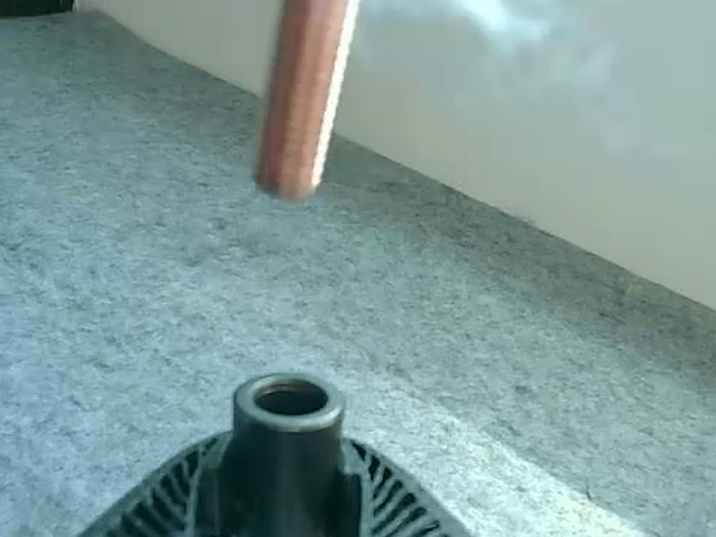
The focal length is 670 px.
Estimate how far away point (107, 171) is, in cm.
44.1
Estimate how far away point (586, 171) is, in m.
0.450
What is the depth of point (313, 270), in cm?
38.9
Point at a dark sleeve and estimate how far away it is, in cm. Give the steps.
Location: (280, 491)
Edge pixels: (218, 484), (343, 484)
Size in the image = 343 - 218 = 125 px
Physical size: about 2.0 cm
Depth = focal length * physical size / size in the image = 670 * 2.0 / 125 = 10.7 cm
